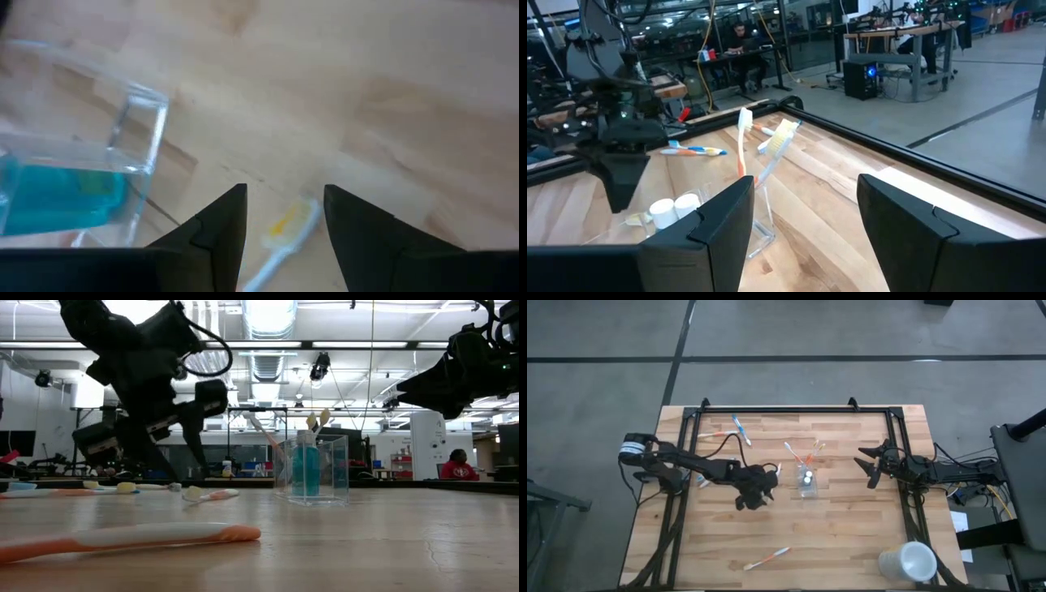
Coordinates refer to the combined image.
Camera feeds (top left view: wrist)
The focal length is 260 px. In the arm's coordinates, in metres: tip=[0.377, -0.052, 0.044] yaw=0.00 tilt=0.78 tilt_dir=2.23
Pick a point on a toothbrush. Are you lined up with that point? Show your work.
Toothbrush: at (285, 231)
Going straight down, the gripper lands at: (315, 198)
Offset right in the image ≈ -0.018 m
Offset up in the image ≈ -0.017 m
Image right, in the arm's axes = (cos(yaw), sin(yaw)) = (cos(0.00), sin(0.00)) = (1.000, 0.000)
Image up, in the arm's axes = (-sin(yaw), cos(yaw)) = (0.000, 1.000)
Move = offset right * image right + offset up * image up = -0.018 * (1.000, 0.000) + (-0.017) * (0.000, 1.000) = (-0.018, -0.017) m
New position = tip + move = (0.377, -0.052) + (-0.018, -0.017) = (0.359, -0.069) m
Distance to move = sqrt((-0.018)^2 + (-0.017)^2) = 0.025 m
Lined up (within 0.02 m)? 0.025 >= 0.02, so no
